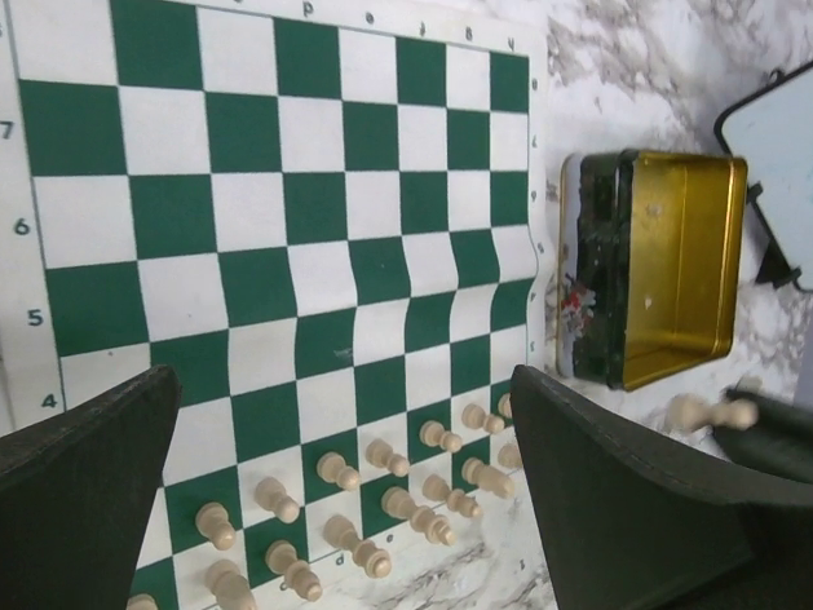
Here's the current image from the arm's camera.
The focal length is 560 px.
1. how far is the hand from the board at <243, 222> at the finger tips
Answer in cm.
around 14.9 centimetres
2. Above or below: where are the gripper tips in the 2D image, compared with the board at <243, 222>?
below
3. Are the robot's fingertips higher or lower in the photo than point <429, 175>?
lower
